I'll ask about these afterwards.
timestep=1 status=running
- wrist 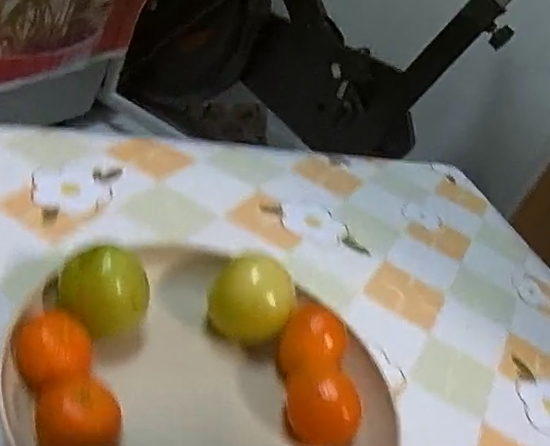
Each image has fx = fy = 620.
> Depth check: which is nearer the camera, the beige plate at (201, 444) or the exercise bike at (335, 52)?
beige plate
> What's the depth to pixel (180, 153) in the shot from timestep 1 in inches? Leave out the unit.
19.4
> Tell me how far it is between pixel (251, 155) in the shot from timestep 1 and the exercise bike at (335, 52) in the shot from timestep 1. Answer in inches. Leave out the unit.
25.0
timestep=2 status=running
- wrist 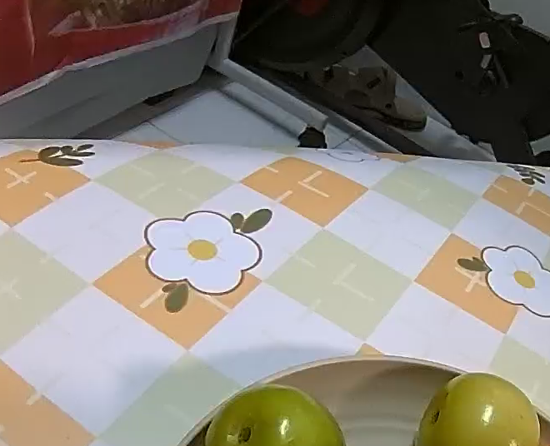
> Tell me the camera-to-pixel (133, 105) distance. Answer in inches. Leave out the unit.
44.8
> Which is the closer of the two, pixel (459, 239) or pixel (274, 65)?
pixel (459, 239)
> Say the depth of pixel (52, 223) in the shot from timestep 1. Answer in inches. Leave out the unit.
14.7
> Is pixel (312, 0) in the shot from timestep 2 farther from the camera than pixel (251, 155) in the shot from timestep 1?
Yep
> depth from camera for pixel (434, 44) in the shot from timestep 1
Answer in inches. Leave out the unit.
44.6
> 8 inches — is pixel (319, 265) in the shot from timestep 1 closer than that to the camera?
Nope
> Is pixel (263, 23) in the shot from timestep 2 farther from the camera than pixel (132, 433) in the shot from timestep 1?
Yep
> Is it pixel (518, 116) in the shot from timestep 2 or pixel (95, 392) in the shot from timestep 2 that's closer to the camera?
pixel (95, 392) in the shot from timestep 2
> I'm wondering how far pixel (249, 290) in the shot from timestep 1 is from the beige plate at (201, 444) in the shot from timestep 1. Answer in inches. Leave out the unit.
3.3
